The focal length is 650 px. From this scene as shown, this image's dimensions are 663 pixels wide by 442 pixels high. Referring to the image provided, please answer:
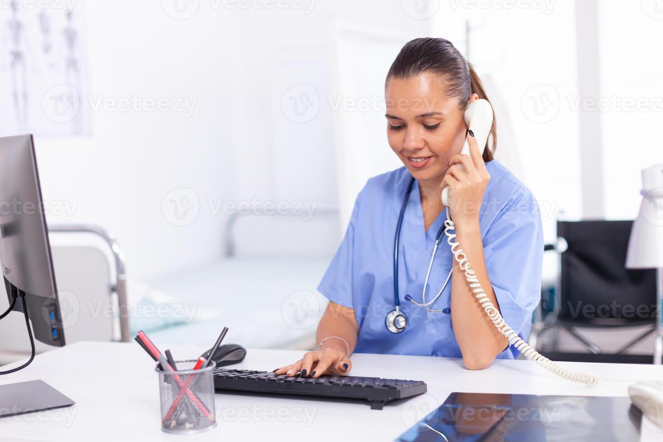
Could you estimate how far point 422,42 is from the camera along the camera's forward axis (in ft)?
4.82

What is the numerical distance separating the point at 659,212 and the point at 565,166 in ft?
5.93

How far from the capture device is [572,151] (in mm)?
3809

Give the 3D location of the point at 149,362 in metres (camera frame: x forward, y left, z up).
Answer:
(1.41, 0.39, -0.31)

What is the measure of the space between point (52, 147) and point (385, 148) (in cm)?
162

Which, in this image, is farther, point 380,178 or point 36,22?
point 36,22

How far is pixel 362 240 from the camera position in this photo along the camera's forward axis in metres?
1.58

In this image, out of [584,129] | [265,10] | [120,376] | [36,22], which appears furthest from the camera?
[265,10]

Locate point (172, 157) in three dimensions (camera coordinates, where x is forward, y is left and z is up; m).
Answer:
(4.16, 1.02, 0.41)

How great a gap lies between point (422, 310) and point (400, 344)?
103 millimetres

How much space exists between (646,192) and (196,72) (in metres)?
3.14

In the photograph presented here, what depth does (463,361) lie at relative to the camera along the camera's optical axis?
1.30 m

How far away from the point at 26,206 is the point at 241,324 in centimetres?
174

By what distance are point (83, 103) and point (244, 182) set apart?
1.61m

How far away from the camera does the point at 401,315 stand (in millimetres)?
1450

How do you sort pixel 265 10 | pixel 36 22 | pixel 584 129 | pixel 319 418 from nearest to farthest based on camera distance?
pixel 319 418
pixel 36 22
pixel 584 129
pixel 265 10

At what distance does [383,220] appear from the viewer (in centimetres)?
156

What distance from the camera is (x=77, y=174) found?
130 inches

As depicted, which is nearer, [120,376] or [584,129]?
[120,376]

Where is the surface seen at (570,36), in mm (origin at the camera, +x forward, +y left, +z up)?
(3762, -1387, 1073)

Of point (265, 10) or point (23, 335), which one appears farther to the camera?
point (265, 10)

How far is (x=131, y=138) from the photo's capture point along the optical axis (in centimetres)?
377

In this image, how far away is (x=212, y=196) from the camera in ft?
14.9
